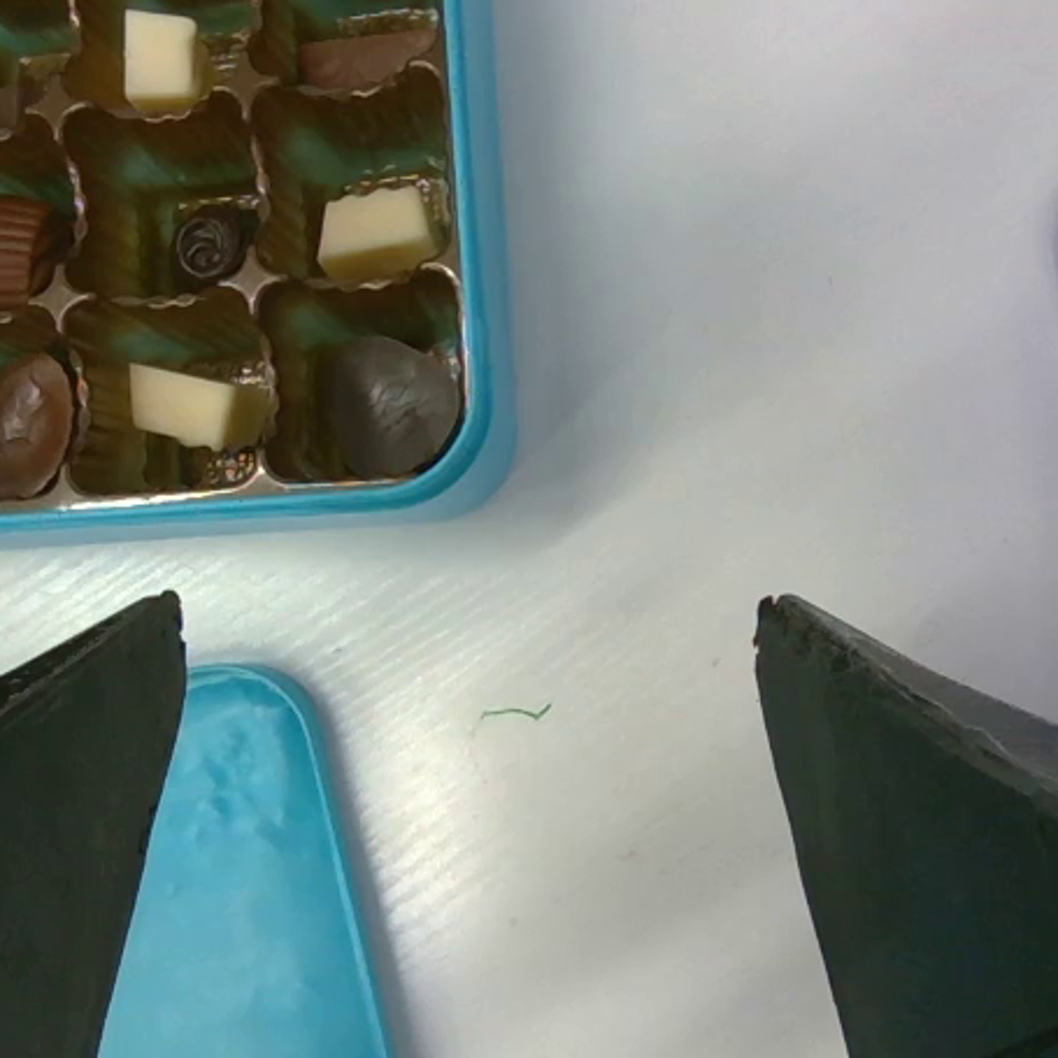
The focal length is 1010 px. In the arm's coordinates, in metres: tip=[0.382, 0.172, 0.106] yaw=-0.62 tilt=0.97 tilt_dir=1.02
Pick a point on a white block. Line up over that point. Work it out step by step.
White block: pixel (210, 412)
Spot straight below the gripper: (510, 605)
Gap right in the image ≈ -0.066 m
Gap up in the image ≈ 0.045 m
Image right, in the arm's axes = (cos(yaw), sin(yaw)) = (cos(-0.62), sin(-0.62)) = (0.814, -0.581)
Image up, in the arm's axes = (-sin(yaw), cos(yaw)) = (0.581, 0.814)
Move = gap right × image right + gap up × image up = -0.066 × (0.814, -0.581) + 0.045 × (0.581, 0.814) = (-0.028, 0.075) m
Target = tip + move = (0.382, 0.172) + (-0.028, 0.075) = (0.354, 0.247) m
Distance to move = √((-0.028)² + 0.075²) = 0.080 m
Lined up to begin with (within 0.02 m)? 0.080 ≥ 0.02, so no
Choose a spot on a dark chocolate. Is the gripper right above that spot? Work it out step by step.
Dark chocolate: pixel (33, 405)
Spot straight below the gripper: (510, 605)
Gap right in the image ≈ -0.110 m
Gap up in the image ≈ 0.047 m
Image right, in the arm's axes = (cos(yaw), sin(yaw)) = (cos(-0.62), sin(-0.62)) = (0.814, -0.581)
Image up, in the arm's axes = (-sin(yaw), cos(yaw)) = (0.581, 0.814)
Move = gap right × image right + gap up × image up = -0.110 × (0.814, -0.581) + 0.047 × (0.581, 0.814) = (-0.062, 0.102) m
Target = tip + move = (0.382, 0.172) + (-0.062, 0.102) = (0.320, 0.274) m
Distance to move = √((-0.062)² + 0.102²) = 0.119 m
Lined up (within 0.02 m)? 0.119 ≥ 0.02, so no
